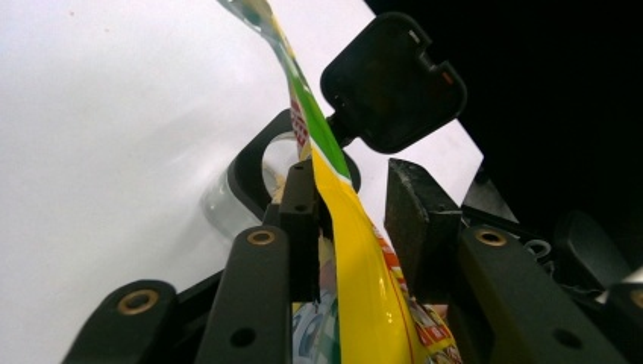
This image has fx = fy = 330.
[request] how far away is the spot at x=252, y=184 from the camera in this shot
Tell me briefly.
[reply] Depth: 0.185 m.
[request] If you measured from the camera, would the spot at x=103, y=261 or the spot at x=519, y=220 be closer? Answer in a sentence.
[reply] The spot at x=103, y=261 is nearer.
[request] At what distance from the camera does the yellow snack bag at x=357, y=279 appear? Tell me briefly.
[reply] Somewhere near 0.078 m.
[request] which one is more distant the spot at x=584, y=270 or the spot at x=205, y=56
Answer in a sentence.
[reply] I'd go with the spot at x=584, y=270.
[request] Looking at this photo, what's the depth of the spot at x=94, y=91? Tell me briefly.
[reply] About 0.228 m from the camera.
